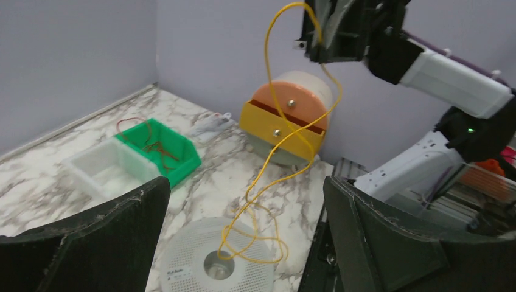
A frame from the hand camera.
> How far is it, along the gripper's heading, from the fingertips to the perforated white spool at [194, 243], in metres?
Approximately 0.098 metres.
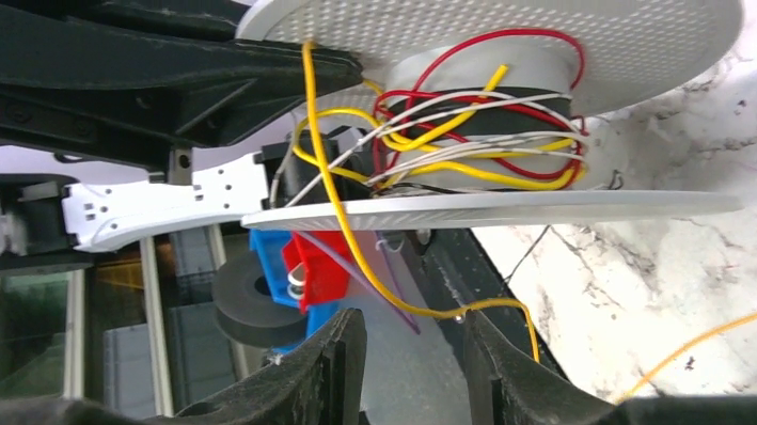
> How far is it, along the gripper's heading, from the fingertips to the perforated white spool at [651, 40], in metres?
Approximately 0.086 metres.
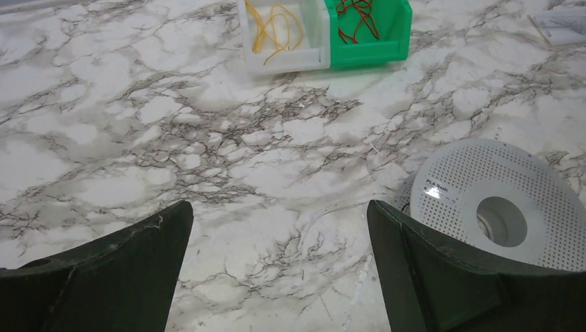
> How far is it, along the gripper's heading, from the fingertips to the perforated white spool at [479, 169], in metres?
Approximately 0.134 metres.
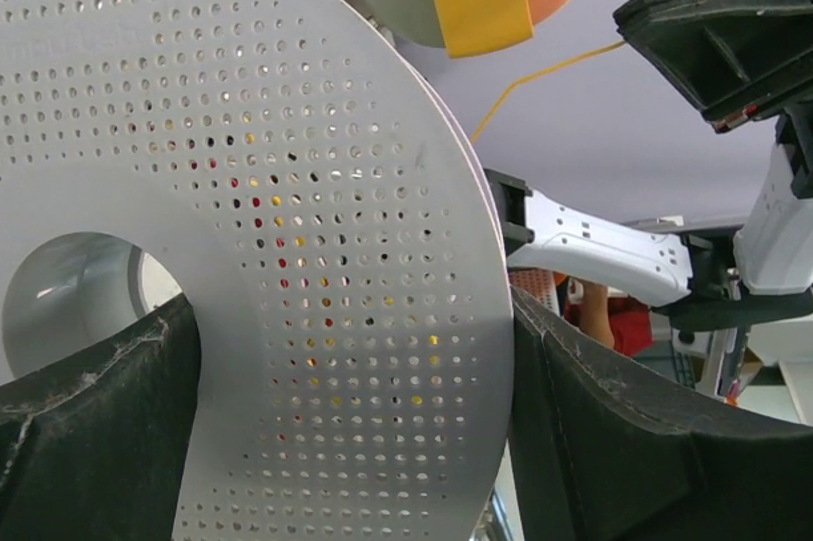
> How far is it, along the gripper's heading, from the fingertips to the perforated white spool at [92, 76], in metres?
Approximately 0.019 metres.
